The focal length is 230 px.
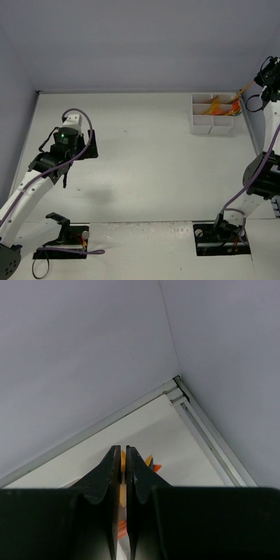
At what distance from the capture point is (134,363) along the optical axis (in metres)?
0.47

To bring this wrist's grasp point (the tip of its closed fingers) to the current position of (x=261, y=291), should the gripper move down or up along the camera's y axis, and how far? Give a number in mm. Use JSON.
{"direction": "up", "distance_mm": 116}

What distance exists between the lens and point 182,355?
462 millimetres

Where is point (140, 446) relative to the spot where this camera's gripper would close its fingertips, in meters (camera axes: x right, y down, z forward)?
(0.011, 0.039, 0.358)

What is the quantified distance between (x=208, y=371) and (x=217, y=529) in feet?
1.20

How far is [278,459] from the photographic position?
30.8 centimetres

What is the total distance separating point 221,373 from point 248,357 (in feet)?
0.28

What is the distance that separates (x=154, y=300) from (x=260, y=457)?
29.8 cm

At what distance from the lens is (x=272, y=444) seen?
0.985 feet

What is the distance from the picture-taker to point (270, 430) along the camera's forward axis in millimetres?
286

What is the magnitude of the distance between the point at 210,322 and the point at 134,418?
30.3cm

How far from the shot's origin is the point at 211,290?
0.779 ft

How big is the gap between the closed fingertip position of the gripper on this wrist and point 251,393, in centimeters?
20.1

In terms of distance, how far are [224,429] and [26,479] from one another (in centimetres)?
47.8

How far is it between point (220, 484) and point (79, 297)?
392 mm

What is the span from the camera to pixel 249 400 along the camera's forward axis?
29.5cm

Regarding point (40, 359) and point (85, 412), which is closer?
point (40, 359)

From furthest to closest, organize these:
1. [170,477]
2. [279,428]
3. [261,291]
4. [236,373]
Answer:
1. [170,477]
2. [236,373]
3. [279,428]
4. [261,291]

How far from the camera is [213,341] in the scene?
29.9 centimetres

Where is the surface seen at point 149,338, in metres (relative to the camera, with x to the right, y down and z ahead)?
(0.019, -0.153, 0.433)

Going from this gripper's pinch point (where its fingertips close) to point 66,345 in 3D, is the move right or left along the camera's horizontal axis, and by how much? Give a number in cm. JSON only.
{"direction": "left", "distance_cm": 10.8}

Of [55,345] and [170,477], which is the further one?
[170,477]

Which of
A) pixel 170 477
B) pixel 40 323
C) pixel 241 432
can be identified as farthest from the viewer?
pixel 170 477

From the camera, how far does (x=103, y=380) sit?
467mm

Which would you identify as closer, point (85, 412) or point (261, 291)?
point (261, 291)

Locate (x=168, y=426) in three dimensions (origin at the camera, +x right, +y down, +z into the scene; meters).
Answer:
(0.062, 0.015, 0.507)

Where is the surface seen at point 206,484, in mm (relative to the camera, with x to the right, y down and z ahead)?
(125, 122, 441)
